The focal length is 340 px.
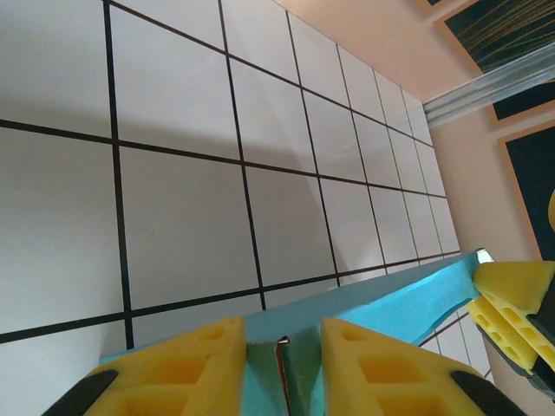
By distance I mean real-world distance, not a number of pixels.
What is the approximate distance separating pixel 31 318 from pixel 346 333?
0.149 meters

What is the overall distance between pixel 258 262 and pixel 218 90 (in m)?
0.141

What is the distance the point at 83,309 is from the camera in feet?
0.558

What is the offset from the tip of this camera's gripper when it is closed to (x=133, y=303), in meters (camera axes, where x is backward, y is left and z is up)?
(-0.094, 0.080, -0.018)

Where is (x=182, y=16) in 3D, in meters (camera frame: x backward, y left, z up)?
(-0.268, 0.073, 0.152)

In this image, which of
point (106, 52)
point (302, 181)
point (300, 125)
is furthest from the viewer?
point (300, 125)

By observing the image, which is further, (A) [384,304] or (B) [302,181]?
(B) [302,181]

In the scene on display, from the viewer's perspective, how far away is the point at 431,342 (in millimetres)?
442

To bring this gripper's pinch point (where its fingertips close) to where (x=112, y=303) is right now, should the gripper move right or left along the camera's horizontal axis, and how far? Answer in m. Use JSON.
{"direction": "left", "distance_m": 0.088}

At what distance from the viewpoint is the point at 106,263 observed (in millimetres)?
183

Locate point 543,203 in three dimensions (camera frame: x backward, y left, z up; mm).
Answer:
(-570, -449, 11)

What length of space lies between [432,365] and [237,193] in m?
0.211

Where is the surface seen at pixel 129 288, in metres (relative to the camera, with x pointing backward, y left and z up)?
(-0.188, 0.081, -0.043)

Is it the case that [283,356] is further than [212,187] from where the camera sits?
No

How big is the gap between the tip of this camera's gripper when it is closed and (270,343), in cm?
1.3

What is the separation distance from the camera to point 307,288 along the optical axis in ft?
0.965

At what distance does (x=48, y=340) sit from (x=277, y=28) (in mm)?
342

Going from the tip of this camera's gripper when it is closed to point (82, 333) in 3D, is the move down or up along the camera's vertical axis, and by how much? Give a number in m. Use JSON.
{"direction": "down", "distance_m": 0.027}

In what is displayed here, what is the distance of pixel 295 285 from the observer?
28.4cm

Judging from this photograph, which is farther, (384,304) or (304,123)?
(304,123)

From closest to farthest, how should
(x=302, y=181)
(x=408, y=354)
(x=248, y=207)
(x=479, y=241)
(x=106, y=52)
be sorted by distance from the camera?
(x=408, y=354), (x=106, y=52), (x=248, y=207), (x=302, y=181), (x=479, y=241)

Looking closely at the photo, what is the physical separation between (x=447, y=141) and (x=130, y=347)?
676mm

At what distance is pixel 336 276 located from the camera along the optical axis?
1.077 feet

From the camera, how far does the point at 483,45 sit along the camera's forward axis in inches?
20.29

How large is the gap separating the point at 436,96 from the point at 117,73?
0.616 metres

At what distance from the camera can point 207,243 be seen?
0.765ft

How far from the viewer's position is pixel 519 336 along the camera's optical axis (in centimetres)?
21.0
